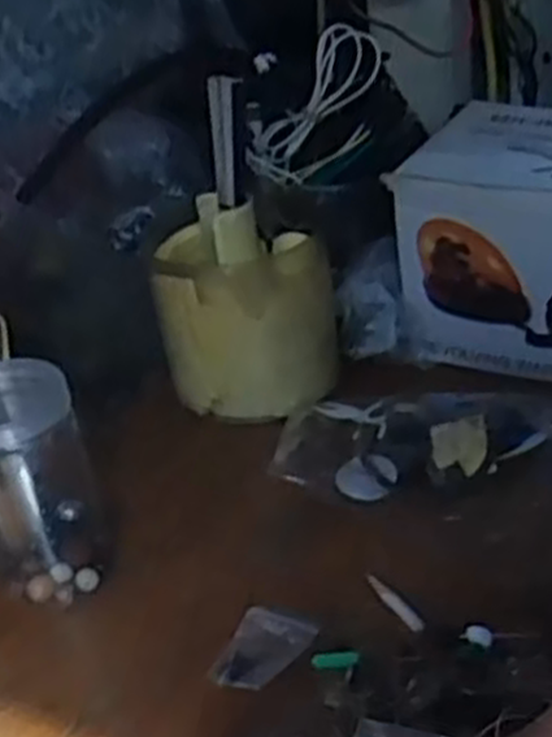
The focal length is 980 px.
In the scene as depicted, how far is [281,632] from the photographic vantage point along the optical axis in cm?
50.5

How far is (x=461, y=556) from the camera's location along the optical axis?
20.83 inches

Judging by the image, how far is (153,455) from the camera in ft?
2.16

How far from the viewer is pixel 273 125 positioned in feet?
2.38

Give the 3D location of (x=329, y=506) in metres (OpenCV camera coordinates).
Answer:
(0.032, 0.082, 0.577)

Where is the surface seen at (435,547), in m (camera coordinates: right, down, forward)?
(0.090, 0.100, 0.538)

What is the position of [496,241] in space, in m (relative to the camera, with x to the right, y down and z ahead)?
(0.144, -0.082, 0.633)

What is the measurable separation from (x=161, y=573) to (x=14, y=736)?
0.382 ft

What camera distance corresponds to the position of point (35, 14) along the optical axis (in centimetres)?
78.1

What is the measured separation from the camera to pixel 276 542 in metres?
0.56

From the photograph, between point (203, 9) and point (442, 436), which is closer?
point (442, 436)

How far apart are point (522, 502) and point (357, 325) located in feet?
0.71

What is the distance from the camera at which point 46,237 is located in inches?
30.33

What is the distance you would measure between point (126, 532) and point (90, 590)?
0.155 ft

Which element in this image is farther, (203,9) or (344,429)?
(203,9)

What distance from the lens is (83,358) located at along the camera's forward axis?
704 mm

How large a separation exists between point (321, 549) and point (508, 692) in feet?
0.49

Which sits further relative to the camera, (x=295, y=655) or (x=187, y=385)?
(x=187, y=385)

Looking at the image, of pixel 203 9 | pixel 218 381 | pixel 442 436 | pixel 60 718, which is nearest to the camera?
pixel 60 718

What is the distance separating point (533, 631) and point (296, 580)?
0.13 meters

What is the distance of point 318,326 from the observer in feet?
2.21

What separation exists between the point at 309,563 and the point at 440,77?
44.2 centimetres

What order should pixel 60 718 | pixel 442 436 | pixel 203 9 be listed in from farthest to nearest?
pixel 203 9, pixel 442 436, pixel 60 718
